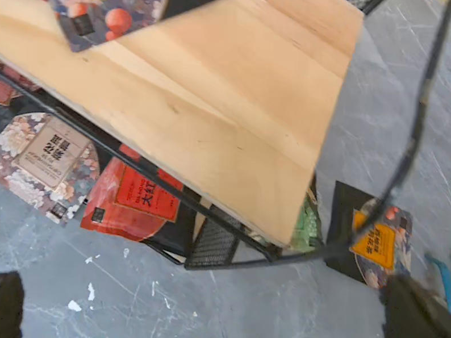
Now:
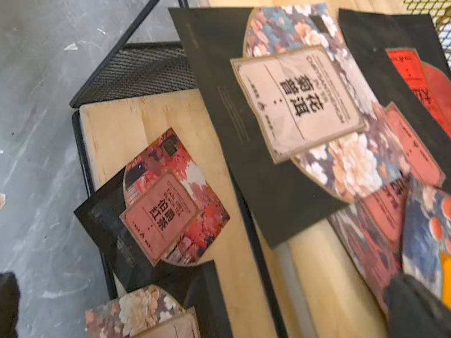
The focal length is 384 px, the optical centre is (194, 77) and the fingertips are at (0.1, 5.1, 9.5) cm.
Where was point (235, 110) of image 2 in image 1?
out of view
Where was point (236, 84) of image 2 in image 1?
out of view
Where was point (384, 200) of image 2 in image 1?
out of view
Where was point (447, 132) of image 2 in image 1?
out of view
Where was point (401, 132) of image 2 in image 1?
out of view
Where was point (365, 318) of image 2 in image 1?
[24, 7]
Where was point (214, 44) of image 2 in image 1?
out of view
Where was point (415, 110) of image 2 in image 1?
out of view
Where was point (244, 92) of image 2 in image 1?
out of view
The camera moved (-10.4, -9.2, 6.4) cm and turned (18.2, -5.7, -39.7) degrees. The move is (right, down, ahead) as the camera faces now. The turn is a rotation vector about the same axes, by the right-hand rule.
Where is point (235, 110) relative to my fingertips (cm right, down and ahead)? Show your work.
In image 1: out of view, so can't triangulate
Depth by eye: about 12.6 cm
Right of the camera = (x - centre x) * depth / focal length = (235 - 194) * 12.6 / 384 = 1.3 cm
Down from the camera = (y - centre y) * depth / focal length = (110 - 77) * 12.6 / 384 = 1.1 cm
From the fingertips = (right, down, depth) - fingertips = (1.3, 1.1, 12.6) - (0.1, 5.1, 9.5) = (1.2, -4.0, 3.1) cm
Between the fingers? no
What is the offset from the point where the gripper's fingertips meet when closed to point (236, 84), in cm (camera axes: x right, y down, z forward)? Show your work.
In image 1: out of view, so can't triangulate
Depth by eye: about 13.2 cm
Right of the camera = (x - centre x) * depth / focal length = (236 - 194) * 13.2 / 384 = 1.4 cm
Down from the camera = (y - centre y) * depth / focal length = (84 - 77) * 13.2 / 384 = 0.2 cm
From the fingertips = (right, down, depth) - fingertips = (1.4, 0.2, 13.2) - (0.1, 5.1, 9.5) = (1.3, -4.9, 3.7) cm
Between the fingers? no
